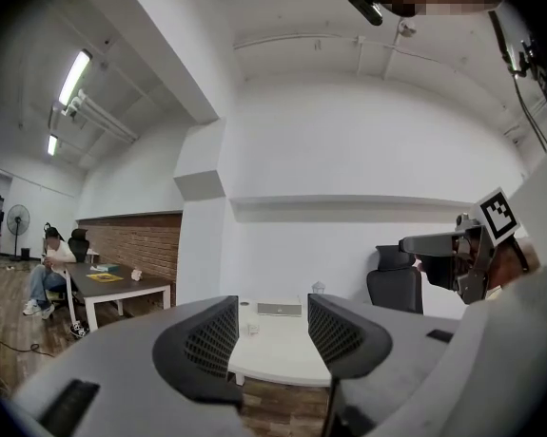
Report the depth value at pixel 337,207.

about 102.6 centimeters

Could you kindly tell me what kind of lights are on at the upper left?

Long, bright white ceiling lights.

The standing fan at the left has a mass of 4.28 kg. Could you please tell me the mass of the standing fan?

4.28 kg

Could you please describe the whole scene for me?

This is a wide-angle view of a white-walled indoor room with a wooden floor, seen past the two dark jaws of a gripper. A white table stands straight ahead with a few small items on it and a black chair nearby. On the left, a person sits beside a grey-topped table near a brick-patterned wall section, with a standing fan further back.

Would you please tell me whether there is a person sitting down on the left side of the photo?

Yes, there is.

How much deeper does pixel 166,228 sit in the image than pixel 295,283?

about 37.7 centimeters

